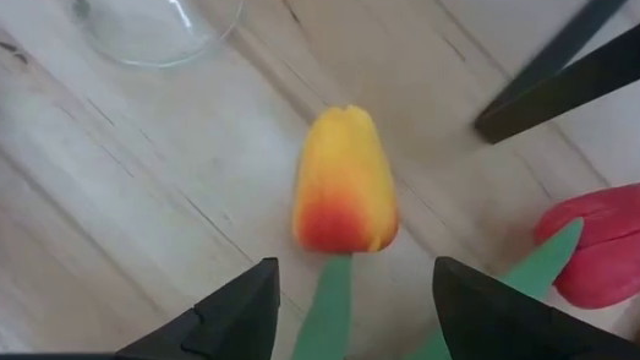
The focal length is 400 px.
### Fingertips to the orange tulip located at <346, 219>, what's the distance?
Distance is 16 millimeters.

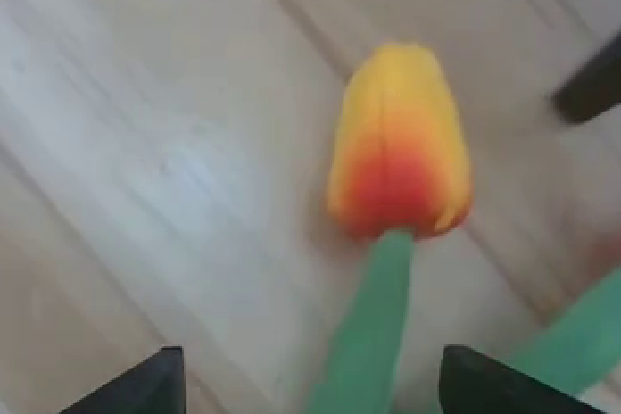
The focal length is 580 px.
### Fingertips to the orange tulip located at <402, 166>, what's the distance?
Distance is 44 millimeters.

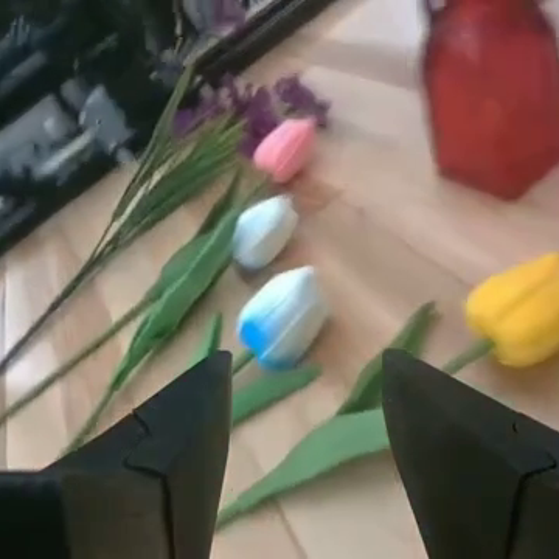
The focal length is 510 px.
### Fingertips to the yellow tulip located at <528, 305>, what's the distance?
Distance is 103 millimeters.

